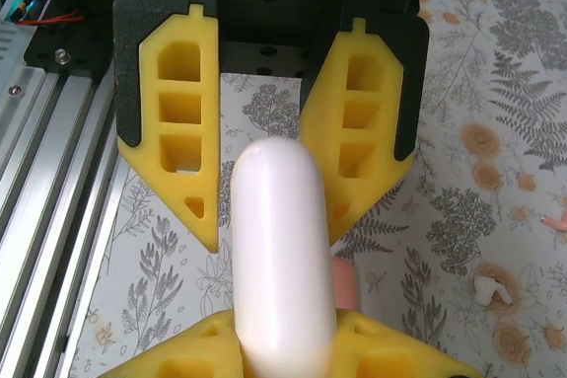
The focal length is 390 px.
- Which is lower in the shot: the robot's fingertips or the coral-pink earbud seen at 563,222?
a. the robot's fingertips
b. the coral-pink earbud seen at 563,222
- a. the robot's fingertips
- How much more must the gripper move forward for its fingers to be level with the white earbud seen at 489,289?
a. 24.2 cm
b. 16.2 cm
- b. 16.2 cm
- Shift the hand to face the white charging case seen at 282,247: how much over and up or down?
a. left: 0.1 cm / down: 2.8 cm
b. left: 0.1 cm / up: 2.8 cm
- b. left: 0.1 cm / up: 2.8 cm
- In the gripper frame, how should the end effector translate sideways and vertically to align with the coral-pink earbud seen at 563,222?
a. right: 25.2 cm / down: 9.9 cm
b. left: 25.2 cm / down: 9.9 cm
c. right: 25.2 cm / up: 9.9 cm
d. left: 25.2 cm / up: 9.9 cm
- a. right: 25.2 cm / down: 9.9 cm
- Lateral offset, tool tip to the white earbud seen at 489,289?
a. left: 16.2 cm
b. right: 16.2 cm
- b. right: 16.2 cm
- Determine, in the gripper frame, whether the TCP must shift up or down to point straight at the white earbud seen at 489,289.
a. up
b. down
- b. down
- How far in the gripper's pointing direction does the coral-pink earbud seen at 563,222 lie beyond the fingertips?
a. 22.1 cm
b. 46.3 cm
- a. 22.1 cm
